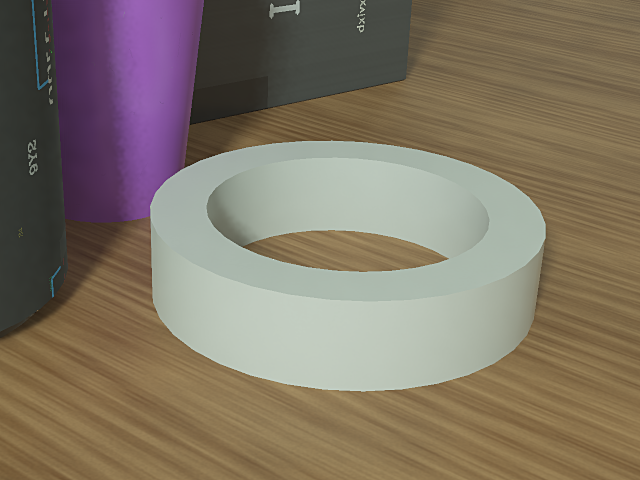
Looking at this photo, what's the depth of point (624,299)? Round it.
Somewhere near 31 cm.
I'd like the distance from the camera to point (221,205). Round it.
31 cm from the camera.
Ranking point (3,104) and point (255,144) by distance from the camera, which comes out farther?
Point (255,144), I'd say.
Camera-to-point (344,355) range? Round it.
I'd estimate 25 cm.
Give an estimate of the distance between point (3,104) and point (255,144). Round it.
Close to 17 cm.
